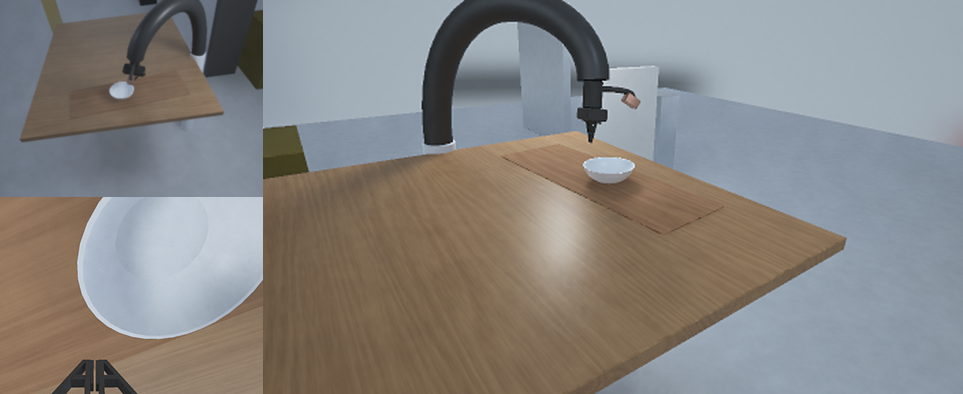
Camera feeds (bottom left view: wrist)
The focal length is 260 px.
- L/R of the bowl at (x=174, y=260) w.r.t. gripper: right
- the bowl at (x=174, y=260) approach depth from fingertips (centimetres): 8
